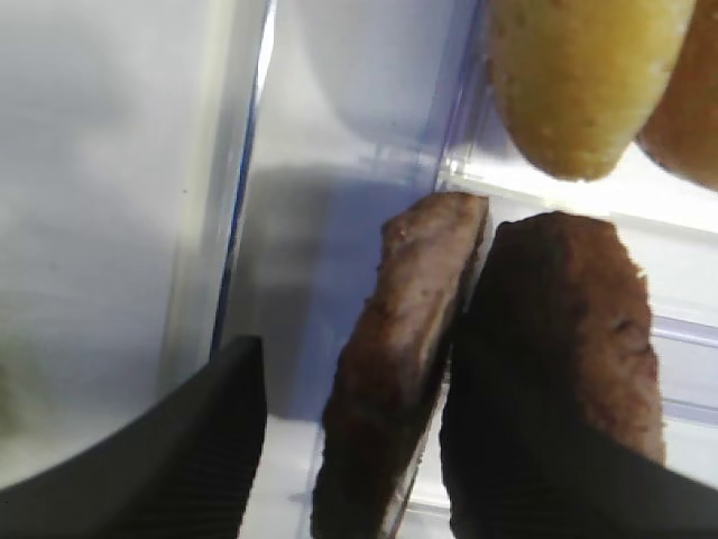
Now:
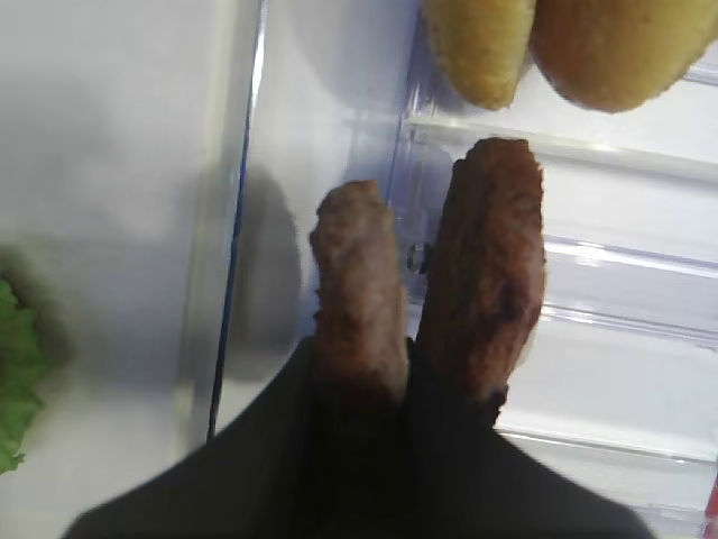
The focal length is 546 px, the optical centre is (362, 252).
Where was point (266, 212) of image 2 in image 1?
[262, 263]
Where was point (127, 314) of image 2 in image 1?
[89, 378]
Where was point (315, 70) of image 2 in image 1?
[329, 95]
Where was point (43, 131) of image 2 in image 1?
out of view
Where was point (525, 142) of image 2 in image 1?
[612, 226]
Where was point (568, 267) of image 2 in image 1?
hidden
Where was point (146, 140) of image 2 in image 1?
[116, 173]
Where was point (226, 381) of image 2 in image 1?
hidden
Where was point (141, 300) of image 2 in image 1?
[107, 361]
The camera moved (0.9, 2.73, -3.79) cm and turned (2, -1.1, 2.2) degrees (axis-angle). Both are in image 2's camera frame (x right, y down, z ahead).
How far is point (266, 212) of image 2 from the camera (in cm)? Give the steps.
Match in image 1: (262, 263)
Lens distortion: small
Corrected for the turn = (262, 263) rotated by (-2, 1.1, -2.2) degrees = (274, 286)
Disparity in y = 286 - 212 = 74 px
Pixels from centre = 286 - 252 = 34 px
Depth = (focal length · move down - pixels from centre · move ahead) / disparity = (546 · 2.73 - 34 · (-3.79)) / 74 = (1490.58 - (-128.86)) / 74 = 1619.44 / 74 = 21.9 cm
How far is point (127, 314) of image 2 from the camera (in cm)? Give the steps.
Match in image 1: (89, 378)
Lens distortion: small
Corrected for the turn = (89, 378) rotated by (-2, 1.1, -2.2) degrees = (105, 407)
Disparity in y = 407 - 314 = 93 px
Pixels from centre = 407 - 252 = 155 px
Depth = (focal length · move down - pixels from centre · move ahead) / disparity = (546 · 2.73 - 155 · (-3.79)) / 93 = (1490.58 - (-587.45)) / 93 = 2078.03 / 93 = 22.3 cm
